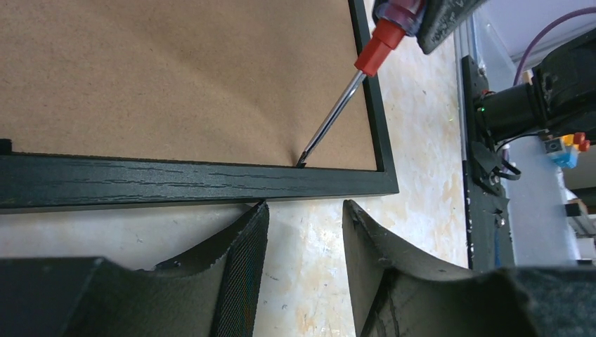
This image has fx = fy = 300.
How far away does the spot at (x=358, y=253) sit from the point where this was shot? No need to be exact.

~10 cm

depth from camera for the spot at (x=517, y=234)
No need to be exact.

~41 cm

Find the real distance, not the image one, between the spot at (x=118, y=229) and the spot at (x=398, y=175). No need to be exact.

~20 cm

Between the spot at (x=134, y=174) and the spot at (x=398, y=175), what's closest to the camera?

the spot at (x=134, y=174)

